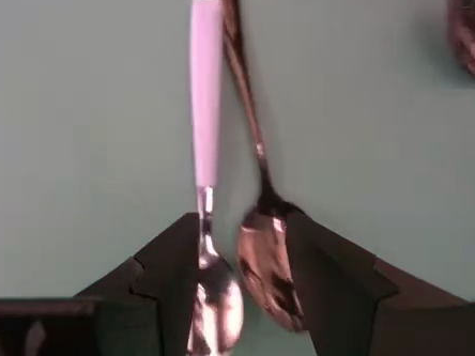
[request] Given the fingertips' 200 mm straight-line range, does the all-metal spoon located at column 244, row 99 lie out of range?
A. No
B. Yes
[reply] A
[request] Does the gripper have to shift right to be in line with the pale-blue-handled spoon located at column 207, row 90, which stays put?
A. No
B. Yes
[reply] A
